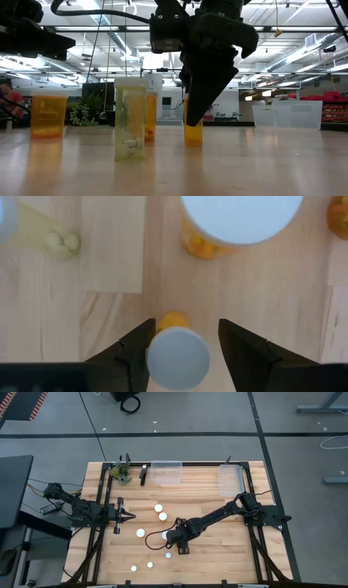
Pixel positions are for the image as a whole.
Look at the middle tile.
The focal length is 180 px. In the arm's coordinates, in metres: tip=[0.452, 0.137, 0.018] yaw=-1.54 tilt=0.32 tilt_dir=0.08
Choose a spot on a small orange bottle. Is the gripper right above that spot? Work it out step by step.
Small orange bottle: at (178, 358)
Going straight down, the gripper lands at: (191, 325)
Gap right in the image ~ -0.008 m
Gap up in the image ~ -0.006 m
Image right, in the arm's axes = (cos(yaw), sin(yaw)) = (cos(-1.54), sin(-1.54)) = (0.031, -1.000)
Image up, in the arm's axes = (-sin(yaw), cos(yaw)) = (1.000, 0.031)
Move = gap right * image right + gap up * image up = -0.008 * (0.031, -1.000) + (-0.006) * (1.000, 0.031) = (-0.006, 0.008) m
Goal = tip + move = (0.452, 0.137) + (-0.006, 0.008) = (0.446, 0.145) m
Length of the move = sqrt((-0.006)**2 + 0.008**2) = 0.010 m
Lined up (within 0.02 m)? 0.010 < 0.02, so yes
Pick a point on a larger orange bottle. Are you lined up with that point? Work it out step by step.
Larger orange bottle: at (239, 217)
Going straight down, the gripper lands at: (191, 325)
Gap right in the image ~ 0.015 m
Gap up in the image ~ 0.049 m
Image right, in the arm's axes = (cos(yaw), sin(yaw)) = (cos(-1.54), sin(-1.54)) = (0.031, -1.000)
Image up, in the arm's axes = (-sin(yaw), cos(yaw)) = (1.000, 0.031)
Move = gap right * image right + gap up * image up = 0.015 * (0.031, -1.000) + 0.049 * (1.000, 0.031) = (0.049, -0.013) m
Goal = tip + move = (0.452, 0.137) + (0.049, -0.013) = (0.501, 0.124) m
Length of the move = sqrt(0.049**2 + (-0.013)**2) = 0.051 m
Lined up (within 0.02 m)? 0.051 >= 0.02, so no
